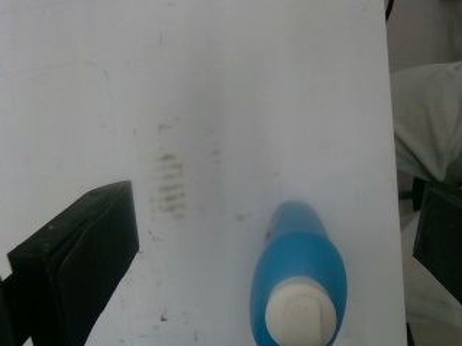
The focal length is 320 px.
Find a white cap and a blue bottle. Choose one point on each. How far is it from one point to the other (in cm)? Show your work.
White cap: at (300, 313), depth: about 14.0 cm
Blue bottle: at (300, 284), depth: about 14.7 cm
Gap across the image: about 1.0 cm
Depth gap = 14.7 - 14.0 = 0.7 cm
Distance = sqrt(gap across the image^2 + depth gap^2) = sqrt(1.0^2 + 0.7^2) = 1.2 cm
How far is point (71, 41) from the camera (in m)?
0.36
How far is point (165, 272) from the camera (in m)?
0.35
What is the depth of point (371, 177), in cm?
32.3
